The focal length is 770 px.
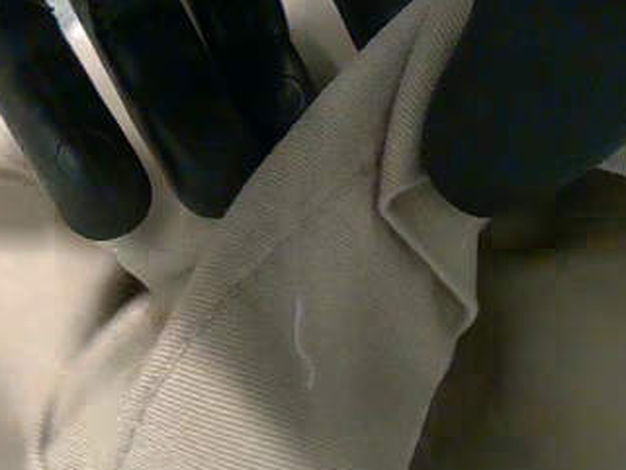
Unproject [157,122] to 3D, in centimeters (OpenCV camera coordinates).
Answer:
(-2.5, -1.8, 12.2)

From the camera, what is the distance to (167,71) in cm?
12.1

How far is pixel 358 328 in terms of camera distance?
117 mm

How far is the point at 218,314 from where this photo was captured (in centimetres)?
11.4

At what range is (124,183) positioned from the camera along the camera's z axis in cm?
12.1

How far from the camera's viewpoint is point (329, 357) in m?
0.118

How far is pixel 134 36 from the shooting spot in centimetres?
12.0

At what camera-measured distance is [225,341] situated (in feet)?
0.379

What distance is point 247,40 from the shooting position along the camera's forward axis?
0.131m

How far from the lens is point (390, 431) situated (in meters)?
0.123
